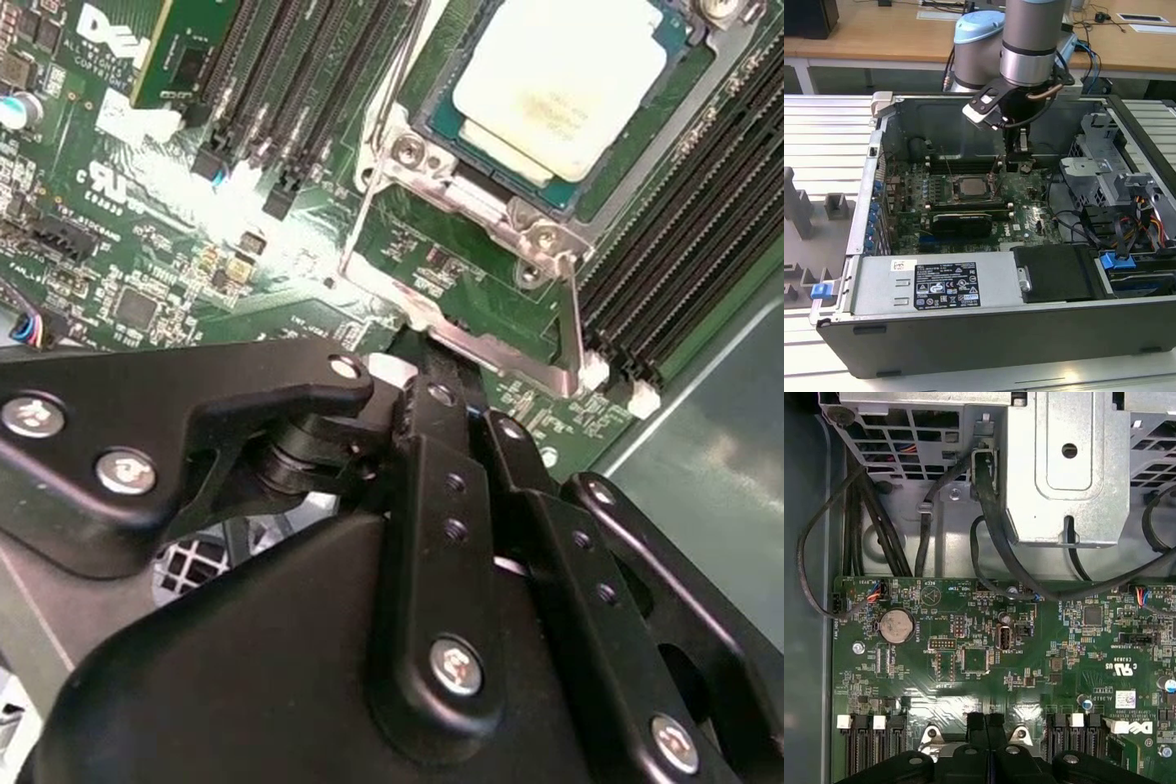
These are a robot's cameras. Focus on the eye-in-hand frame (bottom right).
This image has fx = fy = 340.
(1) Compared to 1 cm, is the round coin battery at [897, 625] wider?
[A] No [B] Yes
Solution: B
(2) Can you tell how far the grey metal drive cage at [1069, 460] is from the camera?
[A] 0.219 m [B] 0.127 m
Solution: B
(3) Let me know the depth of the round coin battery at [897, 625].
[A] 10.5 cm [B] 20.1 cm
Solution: B
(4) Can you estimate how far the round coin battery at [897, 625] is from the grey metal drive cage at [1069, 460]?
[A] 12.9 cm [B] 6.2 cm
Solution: A
